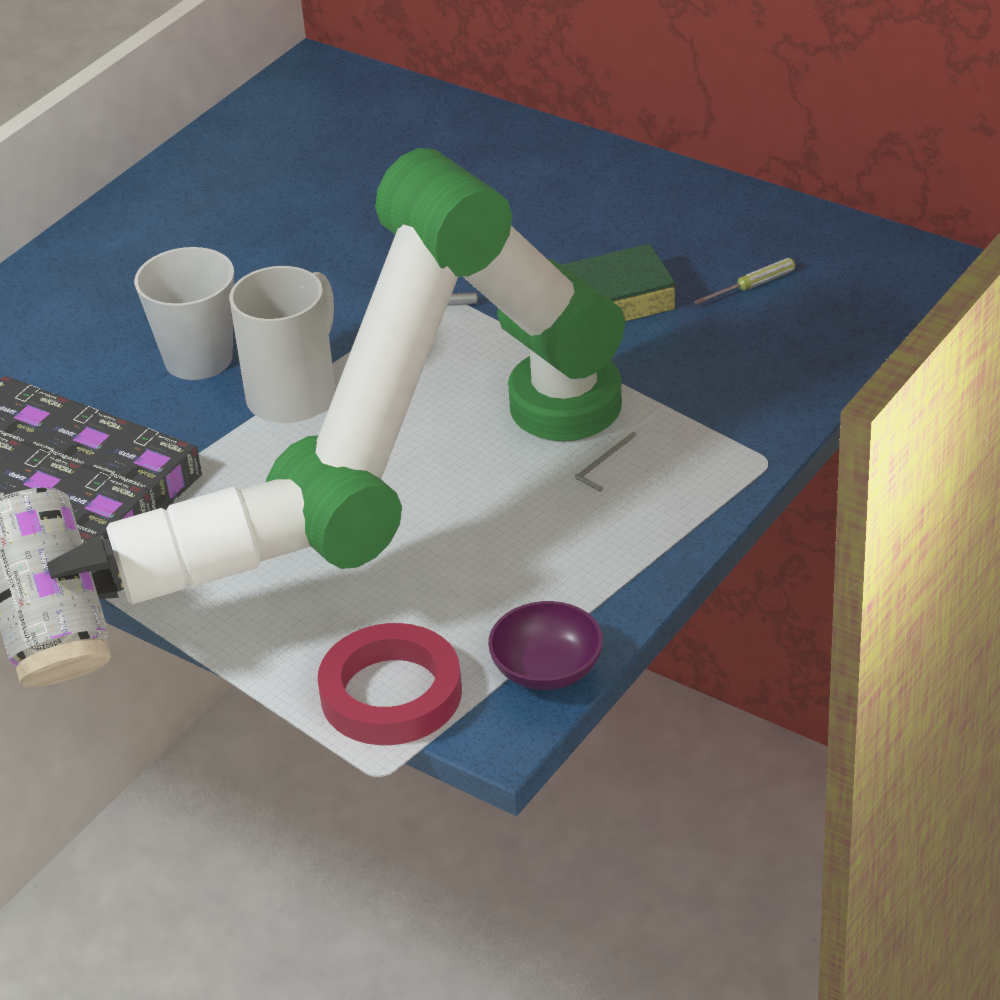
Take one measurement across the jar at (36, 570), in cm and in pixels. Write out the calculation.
Physical size ≈ 15.3 cm
Edge pixels: (14, 492), (68, 679)
Size in pixels = √((68 − 14)² + (679 − 492)²) = 195 px
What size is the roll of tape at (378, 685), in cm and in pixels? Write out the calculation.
Physical size ≈ 11.1 cm
Edge pixels: (319, 693), (460, 675)
Size in pixels = √((460 − 319)² + (693 − 675)²) = 142 px
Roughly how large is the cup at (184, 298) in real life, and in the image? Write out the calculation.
Physical size ≈ 12.1 cm
Edge pixels: (184, 248), (184, 378)
Size in pixels = 378 − 248 = 130 px
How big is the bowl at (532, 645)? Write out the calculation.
Physical size ≈ 9.0 cm
Edge pixels: (488, 645), (601, 645)
Size in pixels = 601 − 488 = 113 px
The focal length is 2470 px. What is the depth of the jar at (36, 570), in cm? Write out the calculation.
Depth = focal length × physical size ÷ size in pixels = 2470 × 15.3 ÷ 195 = 193.8 cm
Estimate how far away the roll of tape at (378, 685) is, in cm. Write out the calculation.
Depth = focal length × physical size ÷ size in pixels = 2470 × 11.1 ÷ 142 = 193.1 cm
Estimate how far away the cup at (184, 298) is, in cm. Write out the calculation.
Depth = focal length × physical size ÷ size in pixels = 2470 × 12.1 ÷ 130 = 229.9 cm
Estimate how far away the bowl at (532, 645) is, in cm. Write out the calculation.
Depth = focal length × physical size ÷ size in pixels = 2470 × 9.0 ÷ 113 = 196.7 cm
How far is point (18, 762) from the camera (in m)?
2.769
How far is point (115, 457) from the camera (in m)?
2.161
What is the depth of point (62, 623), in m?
1.903
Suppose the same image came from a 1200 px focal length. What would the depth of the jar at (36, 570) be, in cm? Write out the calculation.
Depth = focal length × physical size ÷ size in pixels = 1200 × 15.3 ÷ 195 = 94.2 cm
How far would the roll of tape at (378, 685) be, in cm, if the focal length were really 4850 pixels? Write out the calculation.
Depth = focal length × physical size ÷ size in pixels = 4850 × 11.1 ÷ 142 = 379.1 cm
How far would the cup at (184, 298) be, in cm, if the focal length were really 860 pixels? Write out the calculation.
Depth = focal length × physical size ÷ size in pixels = 860 × 12.1 ÷ 130 = 80.0 cm
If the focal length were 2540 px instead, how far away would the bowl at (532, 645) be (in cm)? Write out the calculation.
Depth = focal length × physical size ÷ size in pixels = 2540 × 9.0 ÷ 113 = 202.3 cm
